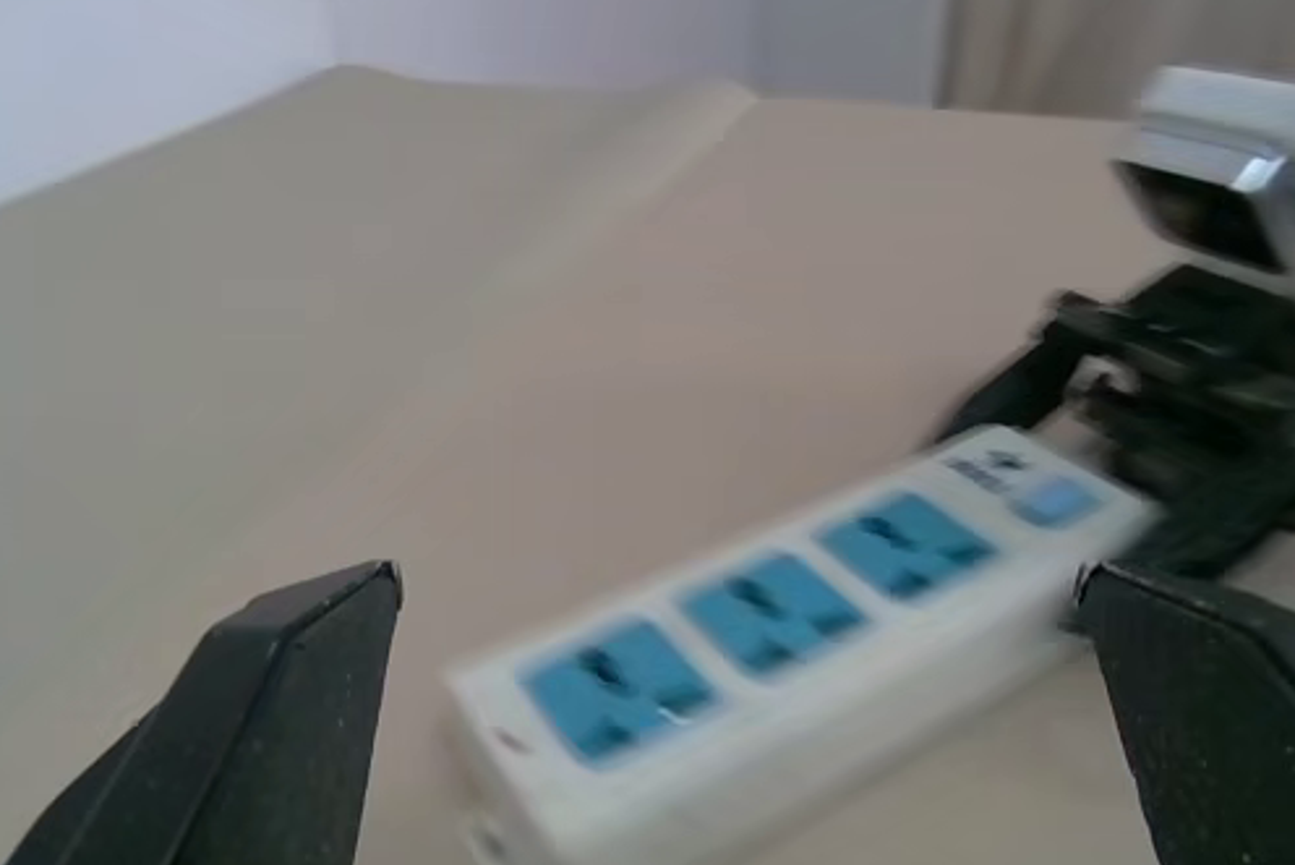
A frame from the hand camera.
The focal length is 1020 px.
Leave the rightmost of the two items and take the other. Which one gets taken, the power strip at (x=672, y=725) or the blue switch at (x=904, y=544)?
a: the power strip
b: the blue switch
a
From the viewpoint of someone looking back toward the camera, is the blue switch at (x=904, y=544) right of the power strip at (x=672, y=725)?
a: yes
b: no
b
